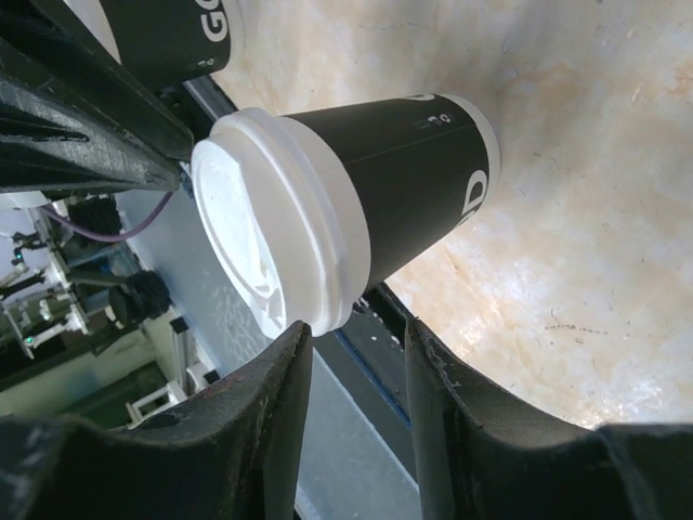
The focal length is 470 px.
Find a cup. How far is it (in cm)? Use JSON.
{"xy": [337, 186], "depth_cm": 14.8}
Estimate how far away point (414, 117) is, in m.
0.186
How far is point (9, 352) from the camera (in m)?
3.839
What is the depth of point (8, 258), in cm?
316.8
